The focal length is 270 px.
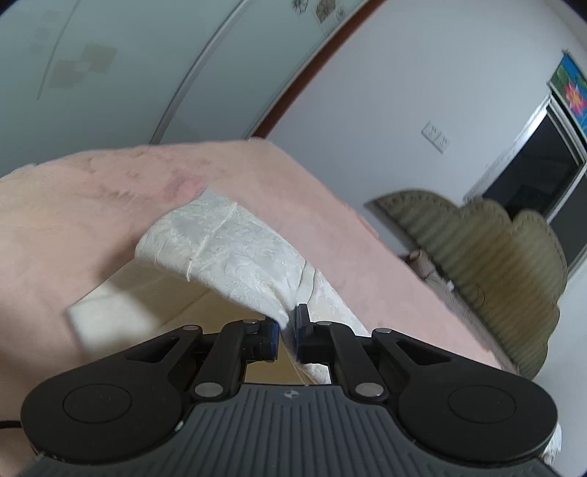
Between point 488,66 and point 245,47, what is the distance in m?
1.476

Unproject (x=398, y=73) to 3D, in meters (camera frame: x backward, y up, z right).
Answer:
(-1.308, 1.047, 0.649)

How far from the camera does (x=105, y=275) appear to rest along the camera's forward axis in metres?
0.191

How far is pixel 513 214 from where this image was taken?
1.372 metres

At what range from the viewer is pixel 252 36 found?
0.821m

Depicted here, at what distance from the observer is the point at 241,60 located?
913 mm

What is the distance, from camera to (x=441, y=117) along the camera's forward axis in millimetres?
1320

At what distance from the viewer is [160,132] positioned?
2.870 ft

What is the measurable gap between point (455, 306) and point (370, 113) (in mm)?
1205

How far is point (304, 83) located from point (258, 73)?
474 millimetres

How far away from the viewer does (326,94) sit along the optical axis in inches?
58.11

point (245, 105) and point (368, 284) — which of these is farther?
point (245, 105)

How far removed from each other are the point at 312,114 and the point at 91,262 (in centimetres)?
161.3

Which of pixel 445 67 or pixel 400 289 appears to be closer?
pixel 400 289

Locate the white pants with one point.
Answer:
(228, 250)

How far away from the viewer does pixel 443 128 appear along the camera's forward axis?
4.386ft

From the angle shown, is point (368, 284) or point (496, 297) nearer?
point (368, 284)

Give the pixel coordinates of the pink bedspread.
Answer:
[73,205]

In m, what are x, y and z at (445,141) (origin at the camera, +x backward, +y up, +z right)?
(-1.356, 0.633, 0.922)
